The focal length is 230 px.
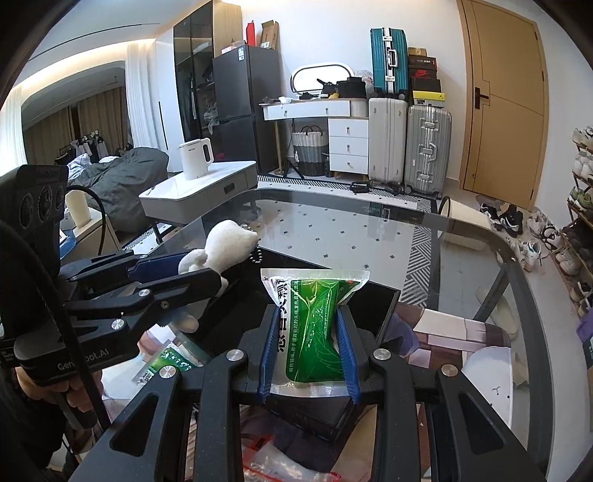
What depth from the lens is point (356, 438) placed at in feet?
0.456

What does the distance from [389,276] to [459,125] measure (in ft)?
6.941

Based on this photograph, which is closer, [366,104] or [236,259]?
[236,259]

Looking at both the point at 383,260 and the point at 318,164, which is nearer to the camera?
the point at 383,260

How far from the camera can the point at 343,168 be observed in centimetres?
185.3

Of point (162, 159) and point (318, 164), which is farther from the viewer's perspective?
point (318, 164)

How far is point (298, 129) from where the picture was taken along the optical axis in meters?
2.179

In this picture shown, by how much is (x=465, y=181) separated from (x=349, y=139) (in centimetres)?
123.0

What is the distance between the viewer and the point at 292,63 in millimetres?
1740

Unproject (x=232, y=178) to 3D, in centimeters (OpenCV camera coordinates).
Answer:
(-40.8, -42.6, 113.8)

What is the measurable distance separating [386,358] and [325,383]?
38 mm

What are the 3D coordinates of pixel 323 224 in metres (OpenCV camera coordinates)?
(0.031, -0.064, 0.450)

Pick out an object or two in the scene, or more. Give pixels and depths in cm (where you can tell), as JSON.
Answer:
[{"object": "plush toy", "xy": [222, 248], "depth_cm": 15.5}, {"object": "clear packet", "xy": [282, 464]}, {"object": "green sachet", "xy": [315, 319], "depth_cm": 11.3}]

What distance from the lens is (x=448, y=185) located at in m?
1.849

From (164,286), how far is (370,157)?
1.859 meters

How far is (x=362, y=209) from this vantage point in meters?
0.485

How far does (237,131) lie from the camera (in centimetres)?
200.1

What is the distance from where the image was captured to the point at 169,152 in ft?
8.589
